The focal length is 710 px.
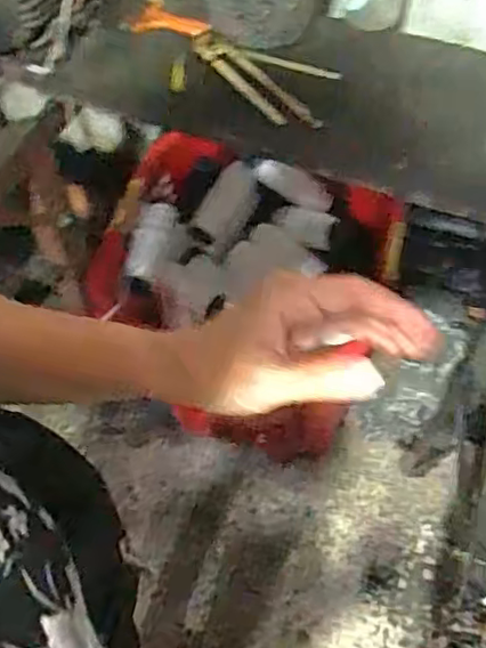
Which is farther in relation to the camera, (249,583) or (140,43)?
(249,583)

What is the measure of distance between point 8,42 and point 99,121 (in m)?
0.499

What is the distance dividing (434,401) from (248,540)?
43.0cm

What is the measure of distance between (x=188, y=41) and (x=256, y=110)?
0.522 feet

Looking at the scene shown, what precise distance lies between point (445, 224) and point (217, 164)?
0.477 m

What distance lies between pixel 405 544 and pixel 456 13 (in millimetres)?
919

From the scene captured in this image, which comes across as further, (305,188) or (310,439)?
(310,439)

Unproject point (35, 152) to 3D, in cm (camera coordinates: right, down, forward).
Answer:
(-27.8, -23.4, 96.2)

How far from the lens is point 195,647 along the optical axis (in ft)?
4.152

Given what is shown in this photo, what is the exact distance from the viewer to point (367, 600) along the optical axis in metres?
1.279

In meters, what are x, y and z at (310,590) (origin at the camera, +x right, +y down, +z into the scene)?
(0.123, 0.461, 1.299)

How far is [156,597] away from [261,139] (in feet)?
2.774

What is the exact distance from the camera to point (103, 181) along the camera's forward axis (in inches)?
63.35

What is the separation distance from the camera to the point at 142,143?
142.1cm

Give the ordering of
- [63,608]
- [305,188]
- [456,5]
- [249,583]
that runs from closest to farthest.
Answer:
[63,608]
[456,5]
[305,188]
[249,583]

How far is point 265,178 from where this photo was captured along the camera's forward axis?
1187 mm

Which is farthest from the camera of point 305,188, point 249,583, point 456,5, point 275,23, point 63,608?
point 249,583

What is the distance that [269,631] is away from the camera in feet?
4.177

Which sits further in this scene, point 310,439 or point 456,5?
point 310,439

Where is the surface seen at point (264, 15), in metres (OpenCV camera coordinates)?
(0.027, -0.395, 0.869)

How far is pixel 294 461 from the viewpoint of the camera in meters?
1.392

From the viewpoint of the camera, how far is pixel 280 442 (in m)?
1.404

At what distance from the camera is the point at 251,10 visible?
0.870m
